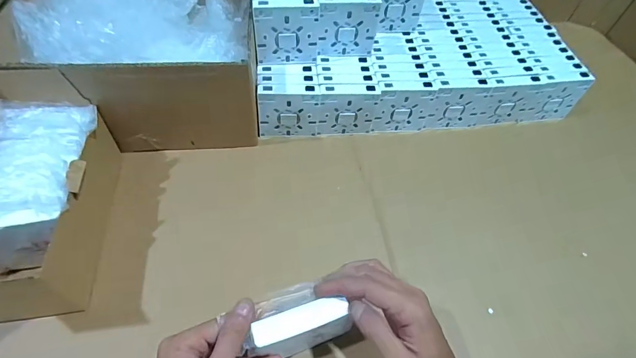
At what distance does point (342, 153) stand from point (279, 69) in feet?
0.50

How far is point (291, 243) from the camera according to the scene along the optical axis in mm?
468

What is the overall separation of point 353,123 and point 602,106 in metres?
0.52

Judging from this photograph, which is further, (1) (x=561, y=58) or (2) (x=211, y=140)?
(1) (x=561, y=58)

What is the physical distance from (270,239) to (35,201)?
0.825ft

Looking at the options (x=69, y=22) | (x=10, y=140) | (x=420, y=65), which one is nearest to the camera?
(x=10, y=140)

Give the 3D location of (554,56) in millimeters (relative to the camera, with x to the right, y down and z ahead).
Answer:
(384, -200, 564)

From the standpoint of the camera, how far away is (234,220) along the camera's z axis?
464mm

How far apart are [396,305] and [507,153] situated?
1.387 feet

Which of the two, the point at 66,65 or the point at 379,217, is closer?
the point at 66,65

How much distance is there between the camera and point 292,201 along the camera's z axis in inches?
19.22

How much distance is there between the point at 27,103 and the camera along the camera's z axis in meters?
0.40

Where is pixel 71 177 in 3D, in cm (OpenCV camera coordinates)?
(-25.3, -0.1, 35.9)

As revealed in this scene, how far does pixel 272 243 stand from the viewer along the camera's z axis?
0.47 metres

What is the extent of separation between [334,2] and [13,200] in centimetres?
41.6

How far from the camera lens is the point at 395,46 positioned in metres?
0.55

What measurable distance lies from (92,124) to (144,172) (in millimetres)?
98

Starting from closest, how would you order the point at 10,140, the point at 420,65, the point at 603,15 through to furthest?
the point at 10,140 → the point at 420,65 → the point at 603,15

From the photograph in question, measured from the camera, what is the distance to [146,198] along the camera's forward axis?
45.5 centimetres

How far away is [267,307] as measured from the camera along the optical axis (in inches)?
12.34

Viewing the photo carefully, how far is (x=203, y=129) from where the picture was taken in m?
0.49

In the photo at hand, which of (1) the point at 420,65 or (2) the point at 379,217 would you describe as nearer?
(2) the point at 379,217

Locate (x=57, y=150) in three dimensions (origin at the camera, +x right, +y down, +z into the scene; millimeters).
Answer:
(-271, -30, 363)
